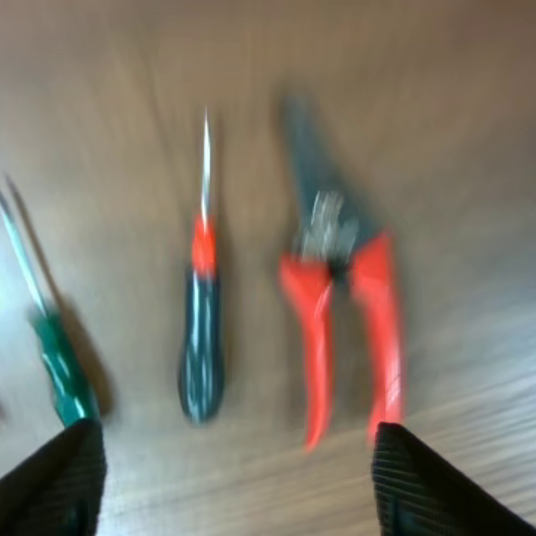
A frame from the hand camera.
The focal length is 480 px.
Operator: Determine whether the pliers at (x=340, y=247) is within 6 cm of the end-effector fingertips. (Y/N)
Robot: N.
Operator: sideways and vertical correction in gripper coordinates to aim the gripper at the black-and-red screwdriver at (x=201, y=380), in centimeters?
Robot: Left 1.8 cm / down 7.2 cm.
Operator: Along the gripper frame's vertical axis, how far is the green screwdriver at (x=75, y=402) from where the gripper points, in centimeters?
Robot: Down 8.9 cm.
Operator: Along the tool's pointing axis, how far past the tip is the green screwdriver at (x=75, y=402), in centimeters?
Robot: 11.6 cm.
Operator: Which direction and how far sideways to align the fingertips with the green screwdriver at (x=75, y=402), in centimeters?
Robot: Left 8.1 cm.
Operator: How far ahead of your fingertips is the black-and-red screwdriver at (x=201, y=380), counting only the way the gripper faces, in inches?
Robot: 4.5 in.
